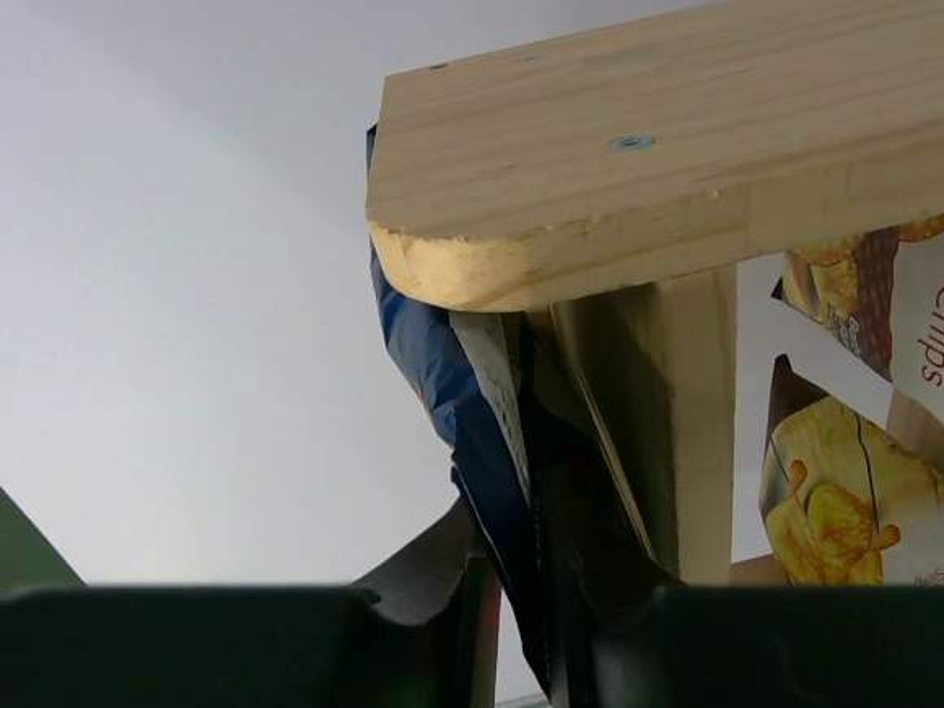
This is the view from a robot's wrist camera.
How much further along its pointing direction must the tool tip go to reach the level of the top board at x=700, y=113? [centimeters] No need to be exact.

6cm

Work out how far left or right the top board at x=700, y=113 is from the claw. [centimeters] No need to be exact.

4cm right

